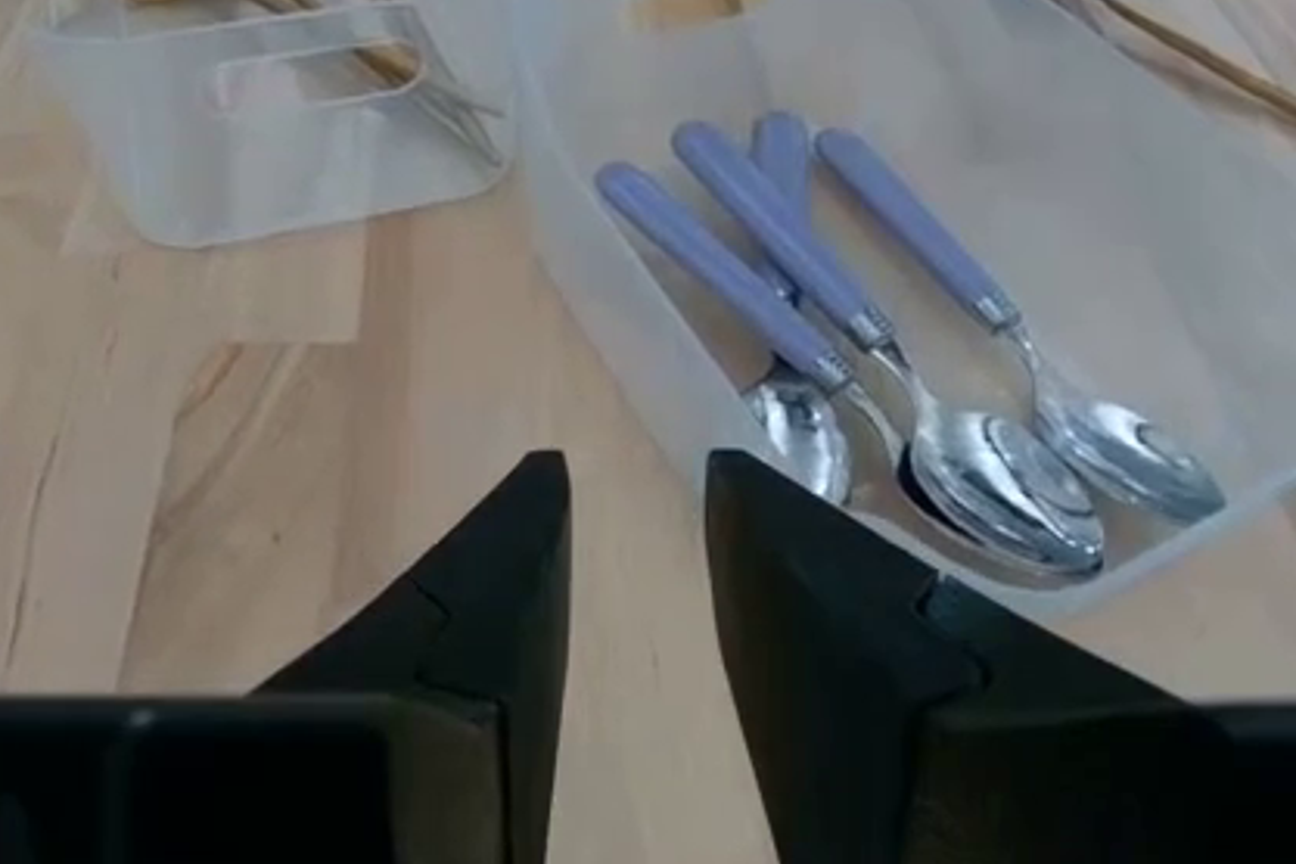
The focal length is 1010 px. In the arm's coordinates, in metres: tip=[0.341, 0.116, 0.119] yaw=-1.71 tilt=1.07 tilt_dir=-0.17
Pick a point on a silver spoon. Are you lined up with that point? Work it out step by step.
Silver spoon: pixel (1117, 449)
Going straight down, the gripper lands at: (580, 827)
Gap right in the picture ≈ 0.142 m
Gap up in the picture ≈ 0.089 m
Picture right, in the arm's axes = (cos(yaw), sin(yaw)) = (cos(-1.71), sin(-1.71)) = (-0.139, -0.990)
Picture up, in the arm's axes = (-sin(yaw), cos(yaw)) = (0.990, -0.139)
Move = gap right × picture right + gap up × picture up = 0.142 × (-0.139, -0.990) + 0.089 × (0.990, -0.139) = (0.068, -0.153) m
Target = tip + move = (0.341, 0.116) + (0.068, -0.153) = (0.409, -0.037) m
Length of the move = √(0.068² + (-0.153)²) = 0.167 m
Lined up (within 0.02 m)? 0.167 ≥ 0.02, so no
